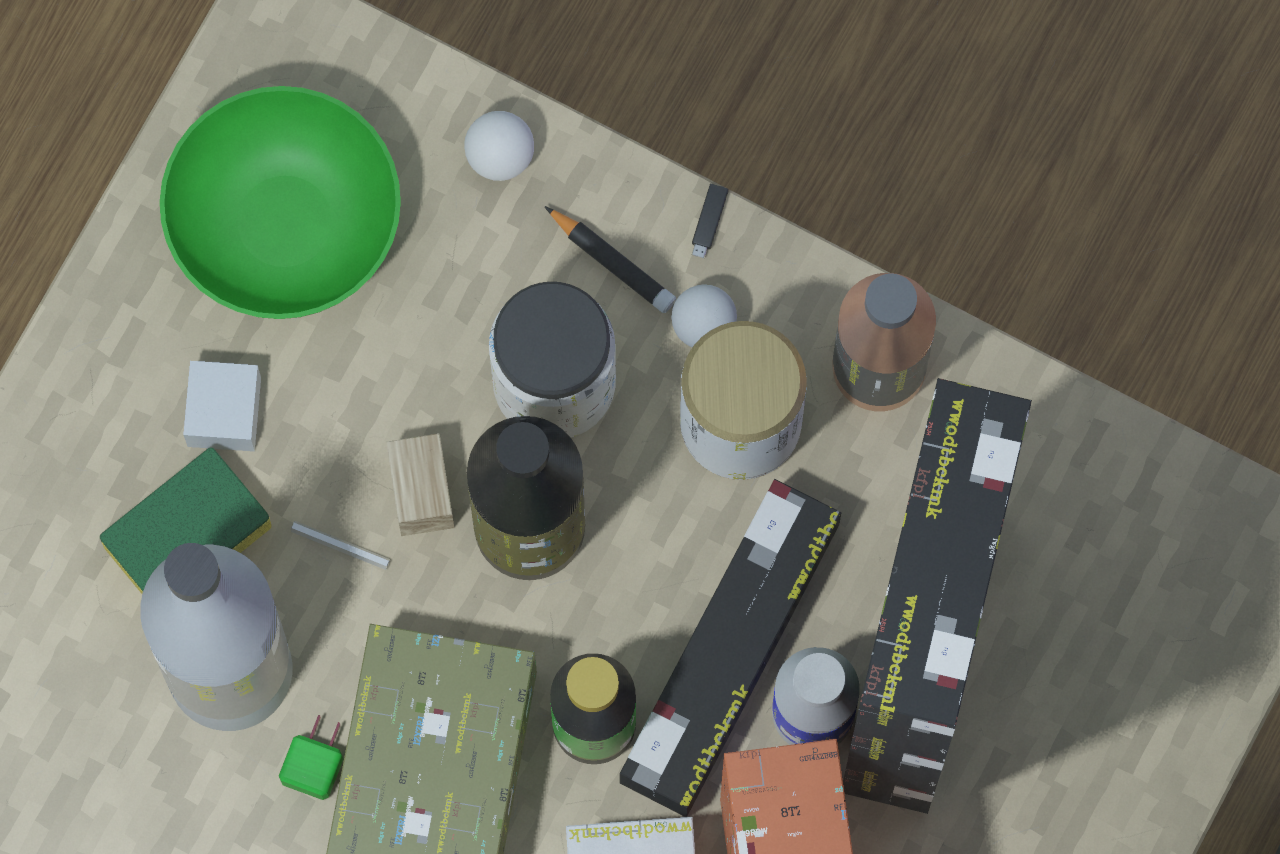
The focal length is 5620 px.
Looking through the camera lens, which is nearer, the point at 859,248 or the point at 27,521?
the point at 27,521

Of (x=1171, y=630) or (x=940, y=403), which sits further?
(x=1171, y=630)

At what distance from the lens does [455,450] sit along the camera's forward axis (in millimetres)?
3423

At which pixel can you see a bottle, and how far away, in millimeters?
(527, 497), 3236 millimeters

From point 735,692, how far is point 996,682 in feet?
0.535

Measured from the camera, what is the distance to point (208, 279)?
341.9cm

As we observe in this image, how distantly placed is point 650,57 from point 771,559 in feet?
3.573

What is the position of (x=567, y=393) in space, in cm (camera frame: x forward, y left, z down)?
(331.7, 4.3, -2.0)

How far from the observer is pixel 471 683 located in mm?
3322

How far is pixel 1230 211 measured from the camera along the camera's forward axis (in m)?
4.363

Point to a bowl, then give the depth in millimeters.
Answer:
(280, 202), 3453 millimeters

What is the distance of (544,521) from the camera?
3256mm

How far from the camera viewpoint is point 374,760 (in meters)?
3.311

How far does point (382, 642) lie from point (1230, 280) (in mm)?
1215

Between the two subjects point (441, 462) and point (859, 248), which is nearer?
point (441, 462)

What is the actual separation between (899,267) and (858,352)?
41.13 inches

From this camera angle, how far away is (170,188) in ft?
11.212

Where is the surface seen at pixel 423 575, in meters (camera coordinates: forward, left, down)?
(3.405, 0.131, 0.090)

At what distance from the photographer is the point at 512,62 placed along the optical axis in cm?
439.0
